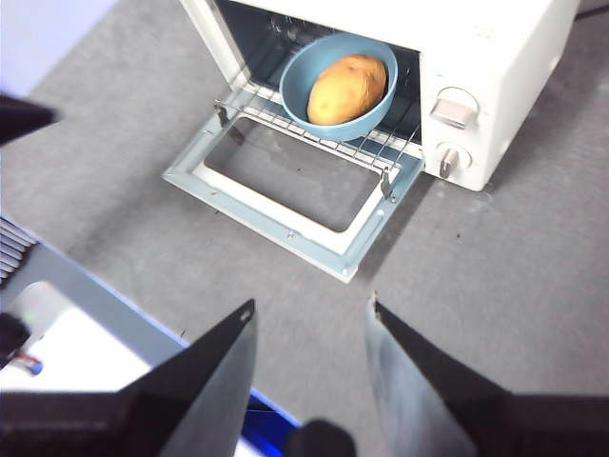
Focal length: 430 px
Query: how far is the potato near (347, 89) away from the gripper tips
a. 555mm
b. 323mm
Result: b
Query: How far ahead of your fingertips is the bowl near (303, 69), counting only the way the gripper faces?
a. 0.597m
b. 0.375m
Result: b
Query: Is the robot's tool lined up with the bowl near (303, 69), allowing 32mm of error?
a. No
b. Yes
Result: a
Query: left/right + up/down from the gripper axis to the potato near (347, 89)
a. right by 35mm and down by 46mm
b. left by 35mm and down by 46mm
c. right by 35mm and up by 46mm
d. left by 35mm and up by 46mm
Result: c
